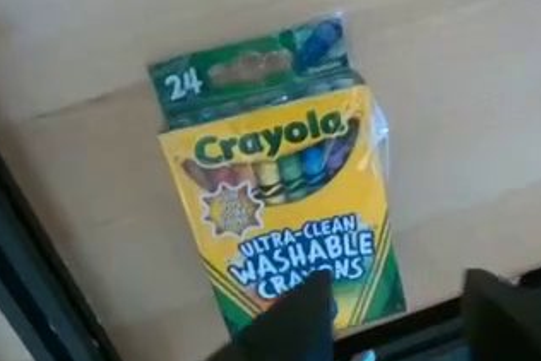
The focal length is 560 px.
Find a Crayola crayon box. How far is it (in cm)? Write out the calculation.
Position in the image: (274, 136)
Endpoints: (185, 213), (380, 161)
Apparent span = sqrt((380 - 185)**2 + (213 - 161)**2) = 202 px
Physical span ~ 7.1 cm
Distance from the camera = focal length * physical span / apparent span = 560 * 7.1 / 202 = 19.7 cm
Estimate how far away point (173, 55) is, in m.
0.199
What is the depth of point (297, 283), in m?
0.210
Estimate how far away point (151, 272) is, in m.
0.233
